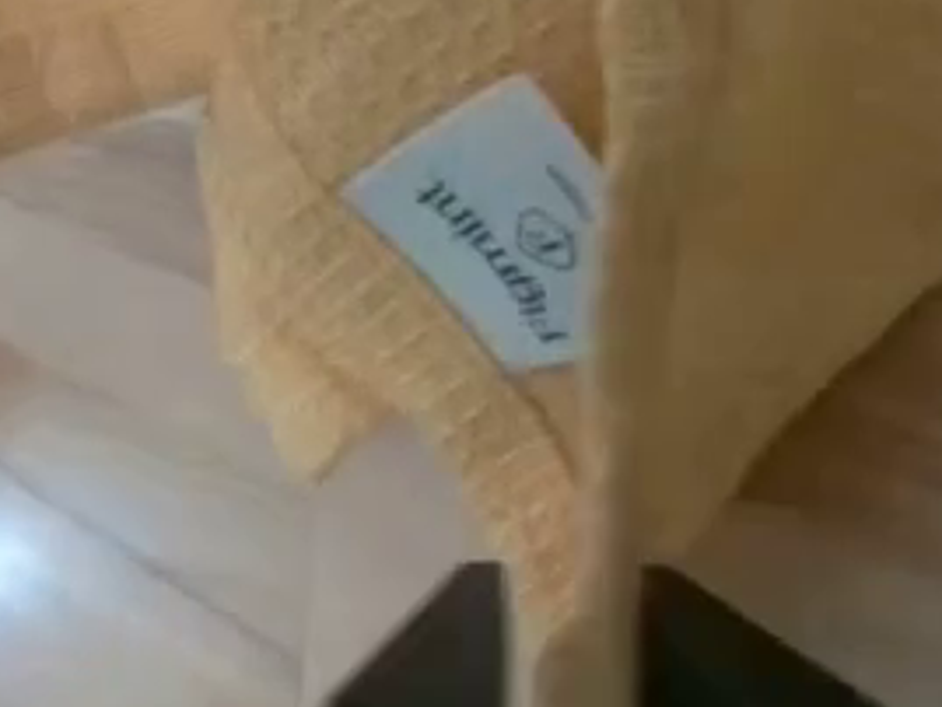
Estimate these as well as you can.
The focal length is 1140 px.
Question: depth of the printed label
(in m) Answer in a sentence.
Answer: It's 0.105 m away.

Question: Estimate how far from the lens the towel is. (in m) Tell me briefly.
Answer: Close to 0.094 m.

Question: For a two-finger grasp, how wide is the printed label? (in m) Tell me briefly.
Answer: Around 0.021 m across.

